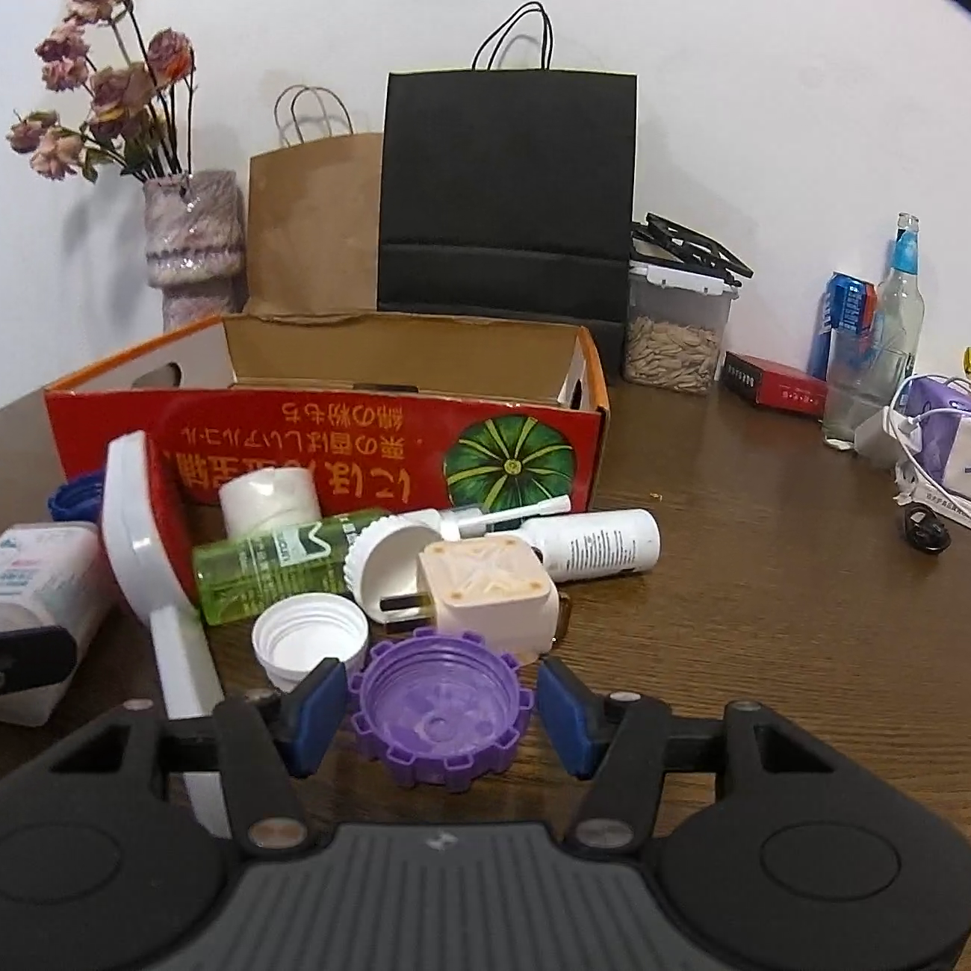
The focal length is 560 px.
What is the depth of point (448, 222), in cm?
48.7
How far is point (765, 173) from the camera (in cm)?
44.3
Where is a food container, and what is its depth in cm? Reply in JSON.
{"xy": [676, 308], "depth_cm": 47.9}
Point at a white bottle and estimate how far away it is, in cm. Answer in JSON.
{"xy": [589, 544], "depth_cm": 22.6}
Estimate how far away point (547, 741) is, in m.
0.169
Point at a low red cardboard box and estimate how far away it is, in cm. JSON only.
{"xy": [402, 409], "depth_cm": 23.9}
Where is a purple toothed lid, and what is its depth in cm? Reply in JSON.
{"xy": [444, 706], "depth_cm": 15.6}
